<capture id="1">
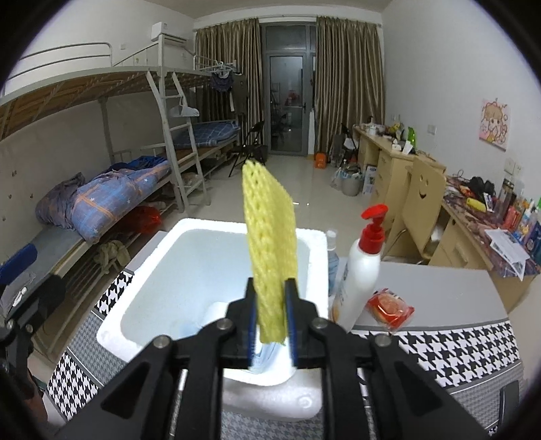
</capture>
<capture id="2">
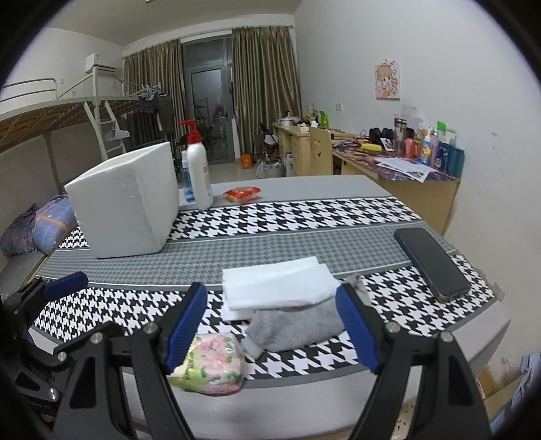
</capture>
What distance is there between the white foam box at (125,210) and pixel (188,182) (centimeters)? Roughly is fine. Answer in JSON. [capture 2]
{"estimate_cm": 22}
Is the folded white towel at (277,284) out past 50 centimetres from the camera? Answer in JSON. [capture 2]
{"estimate": false}
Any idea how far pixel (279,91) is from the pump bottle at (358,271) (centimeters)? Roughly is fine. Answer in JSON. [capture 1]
{"estimate_cm": 378}
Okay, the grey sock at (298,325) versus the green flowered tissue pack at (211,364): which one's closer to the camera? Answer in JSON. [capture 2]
{"estimate": "green flowered tissue pack"}
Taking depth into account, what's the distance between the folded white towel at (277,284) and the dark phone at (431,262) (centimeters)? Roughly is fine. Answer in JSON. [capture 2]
{"estimate_cm": 23}
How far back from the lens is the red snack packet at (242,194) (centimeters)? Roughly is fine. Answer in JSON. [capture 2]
{"estimate_cm": 44}
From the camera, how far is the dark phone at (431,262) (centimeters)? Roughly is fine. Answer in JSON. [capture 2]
{"estimate_cm": 23}
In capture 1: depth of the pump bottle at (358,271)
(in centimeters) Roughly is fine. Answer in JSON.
{"estimate_cm": 21}
